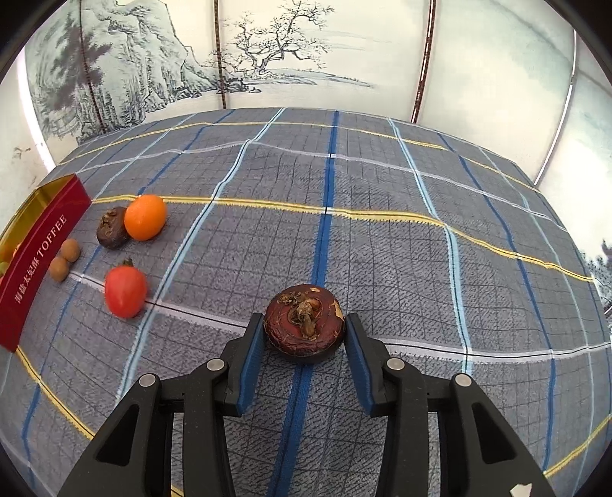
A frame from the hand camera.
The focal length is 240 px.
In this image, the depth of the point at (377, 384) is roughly 7 centimetres.
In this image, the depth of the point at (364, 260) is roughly 16 centimetres.
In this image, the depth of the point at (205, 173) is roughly 23 centimetres.
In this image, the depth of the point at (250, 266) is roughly 15 centimetres.
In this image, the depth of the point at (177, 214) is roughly 19 centimetres.
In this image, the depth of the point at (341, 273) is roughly 15 centimetres.
